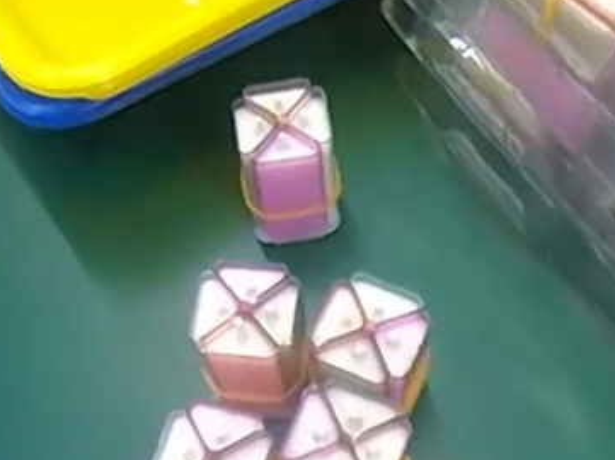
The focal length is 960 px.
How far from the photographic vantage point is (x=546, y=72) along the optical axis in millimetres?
367

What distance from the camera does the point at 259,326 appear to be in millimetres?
309

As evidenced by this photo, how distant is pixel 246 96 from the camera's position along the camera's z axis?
1.143 ft

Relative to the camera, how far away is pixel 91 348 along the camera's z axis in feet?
1.387

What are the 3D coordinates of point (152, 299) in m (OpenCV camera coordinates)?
(-0.069, 0.031, 0.427)

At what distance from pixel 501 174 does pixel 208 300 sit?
0.143m

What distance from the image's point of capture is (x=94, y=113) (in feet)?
1.275

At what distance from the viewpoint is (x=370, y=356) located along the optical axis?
299 millimetres

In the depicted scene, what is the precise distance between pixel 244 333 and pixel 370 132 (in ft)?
0.524

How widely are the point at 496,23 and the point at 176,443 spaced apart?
19.7 centimetres

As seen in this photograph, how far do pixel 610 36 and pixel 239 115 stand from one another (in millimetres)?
129

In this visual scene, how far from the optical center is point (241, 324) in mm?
306

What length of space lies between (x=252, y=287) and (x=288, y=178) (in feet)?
0.173

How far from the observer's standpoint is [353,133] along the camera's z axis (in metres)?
0.438

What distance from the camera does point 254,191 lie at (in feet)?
1.171

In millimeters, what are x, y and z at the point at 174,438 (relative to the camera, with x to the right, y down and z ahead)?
(-40, 63, 285)

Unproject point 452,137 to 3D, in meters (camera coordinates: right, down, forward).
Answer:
(0.061, -0.039, 0.404)
